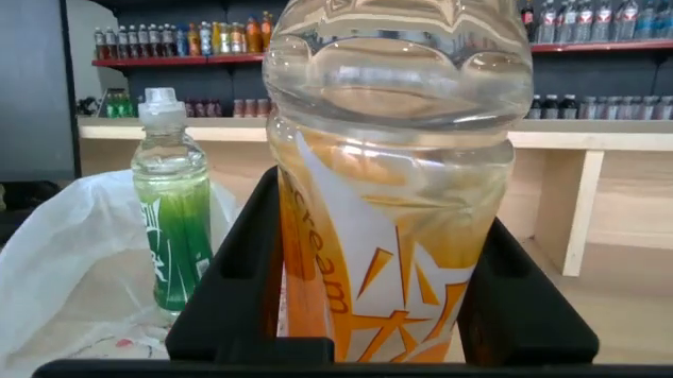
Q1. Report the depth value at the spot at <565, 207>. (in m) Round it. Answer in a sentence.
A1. In this image, the depth of the spot at <565, 207> is roughly 0.43 m.

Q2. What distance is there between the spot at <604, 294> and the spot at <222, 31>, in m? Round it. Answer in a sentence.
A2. The distance separating the spot at <604, 294> and the spot at <222, 31> is roughly 1.98 m.

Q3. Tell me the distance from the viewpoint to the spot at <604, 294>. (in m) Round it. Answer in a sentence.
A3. The distance from the camera to the spot at <604, 294> is 0.40 m.

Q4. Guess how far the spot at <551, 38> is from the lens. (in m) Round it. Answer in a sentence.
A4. From the lens, the spot at <551, 38> is about 1.59 m away.

